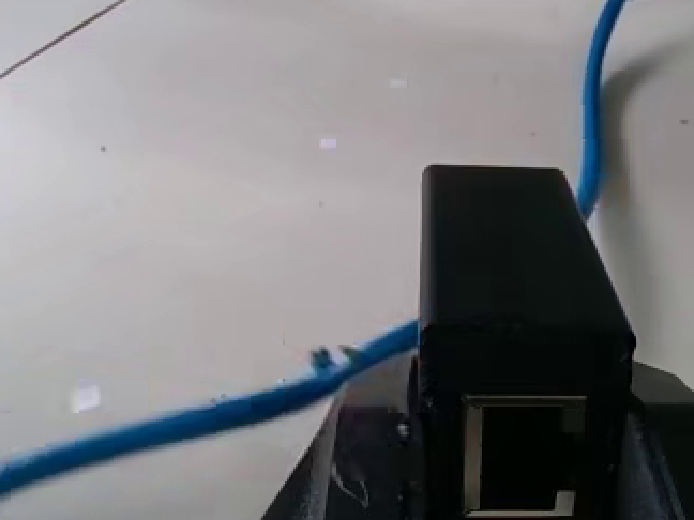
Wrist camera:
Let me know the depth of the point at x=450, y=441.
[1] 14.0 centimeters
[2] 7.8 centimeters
[2] 7.8 centimeters
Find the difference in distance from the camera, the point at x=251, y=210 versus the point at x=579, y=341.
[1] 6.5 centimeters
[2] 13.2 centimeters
[2] 13.2 centimeters
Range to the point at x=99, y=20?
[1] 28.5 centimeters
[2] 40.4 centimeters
[1] 28.5 centimeters
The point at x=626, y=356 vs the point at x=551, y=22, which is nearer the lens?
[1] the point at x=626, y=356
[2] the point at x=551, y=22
[1] the point at x=626, y=356
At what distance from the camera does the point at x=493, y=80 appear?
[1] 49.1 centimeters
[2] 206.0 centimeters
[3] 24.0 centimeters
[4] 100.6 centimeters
[3] 24.0 centimeters
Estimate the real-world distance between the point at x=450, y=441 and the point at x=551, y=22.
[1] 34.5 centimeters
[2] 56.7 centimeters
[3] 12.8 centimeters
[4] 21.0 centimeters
[4] 21.0 centimeters
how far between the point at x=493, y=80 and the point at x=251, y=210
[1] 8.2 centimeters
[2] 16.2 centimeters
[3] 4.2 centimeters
[1] 8.2 centimeters
